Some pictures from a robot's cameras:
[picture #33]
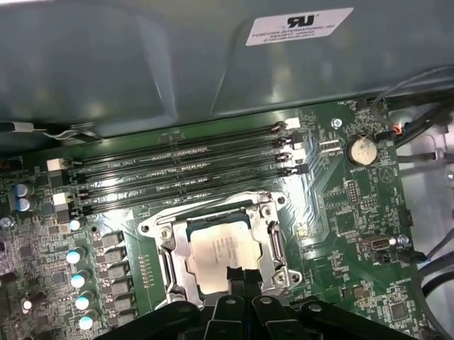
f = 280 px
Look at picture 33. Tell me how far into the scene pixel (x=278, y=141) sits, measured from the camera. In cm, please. Approx. 19.6 cm.
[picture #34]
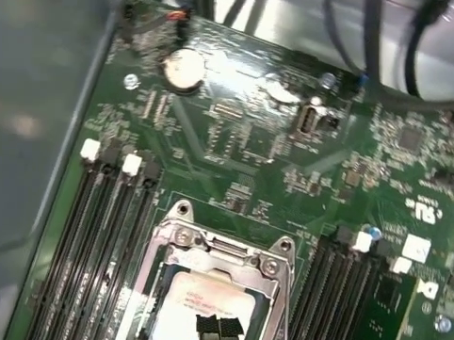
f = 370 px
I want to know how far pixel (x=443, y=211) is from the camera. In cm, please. Approx. 20.4 cm.
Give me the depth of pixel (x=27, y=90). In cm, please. Approx. 12.8 cm.
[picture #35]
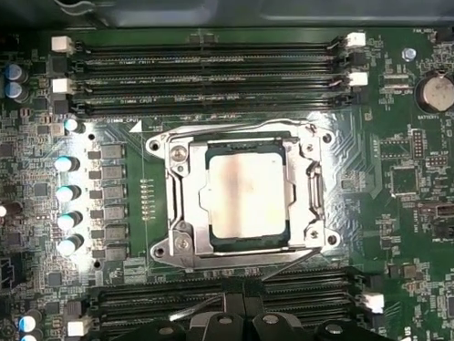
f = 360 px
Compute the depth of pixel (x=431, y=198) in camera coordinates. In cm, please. Approx. 21.2 cm.
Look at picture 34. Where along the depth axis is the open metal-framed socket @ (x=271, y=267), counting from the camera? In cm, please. Approx. 18.7 cm.
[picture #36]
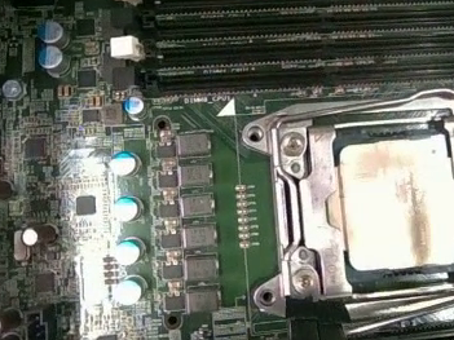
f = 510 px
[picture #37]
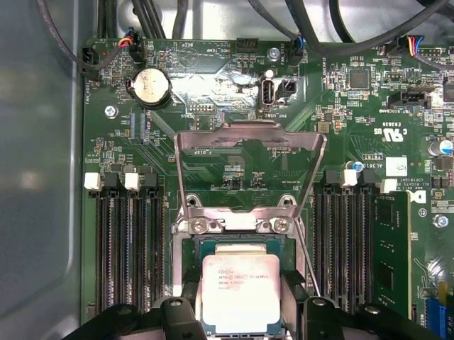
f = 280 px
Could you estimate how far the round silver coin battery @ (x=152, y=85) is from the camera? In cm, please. Approx. 15.8 cm.
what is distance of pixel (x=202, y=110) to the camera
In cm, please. Approx. 16.5 cm.
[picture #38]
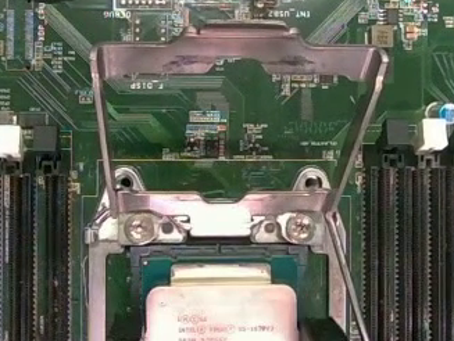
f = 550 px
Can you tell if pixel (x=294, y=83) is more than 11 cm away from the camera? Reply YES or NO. YES.
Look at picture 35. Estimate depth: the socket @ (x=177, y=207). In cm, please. Approx. 18.9 cm.
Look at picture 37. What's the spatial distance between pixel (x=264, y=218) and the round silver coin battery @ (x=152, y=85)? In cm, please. Approx. 9.9 cm.
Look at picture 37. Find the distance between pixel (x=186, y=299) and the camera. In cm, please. Approx. 10.8 cm.
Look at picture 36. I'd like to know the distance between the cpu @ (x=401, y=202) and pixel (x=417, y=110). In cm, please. Approx. 3.5 cm.
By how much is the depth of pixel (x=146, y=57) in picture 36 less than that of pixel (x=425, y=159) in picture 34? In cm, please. 3.0 cm.
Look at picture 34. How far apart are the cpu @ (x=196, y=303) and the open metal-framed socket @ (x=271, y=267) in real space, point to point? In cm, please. Approx. 4.1 cm.
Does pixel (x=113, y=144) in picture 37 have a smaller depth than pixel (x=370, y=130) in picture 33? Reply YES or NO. YES.
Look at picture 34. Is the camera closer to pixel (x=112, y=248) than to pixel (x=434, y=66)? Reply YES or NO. YES.
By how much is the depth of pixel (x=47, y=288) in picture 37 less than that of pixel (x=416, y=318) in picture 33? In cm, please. 8.0 cm.
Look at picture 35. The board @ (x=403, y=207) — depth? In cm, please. Approx. 21.0 cm.
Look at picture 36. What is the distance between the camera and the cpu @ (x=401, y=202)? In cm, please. Approx. 17.4 cm.
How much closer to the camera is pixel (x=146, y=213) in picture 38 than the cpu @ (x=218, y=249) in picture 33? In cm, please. 2.6 cm.
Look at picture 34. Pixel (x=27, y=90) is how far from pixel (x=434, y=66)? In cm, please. Approx. 21.3 cm.
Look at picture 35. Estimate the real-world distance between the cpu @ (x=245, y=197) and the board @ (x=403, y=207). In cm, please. Approx. 9.5 cm.
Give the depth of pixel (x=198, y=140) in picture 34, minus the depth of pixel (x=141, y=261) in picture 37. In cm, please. 3.3 cm.
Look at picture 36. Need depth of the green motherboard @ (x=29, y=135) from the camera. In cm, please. Approx. 18.6 cm.
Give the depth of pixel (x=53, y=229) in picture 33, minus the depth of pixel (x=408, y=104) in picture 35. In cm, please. -3.0 cm.
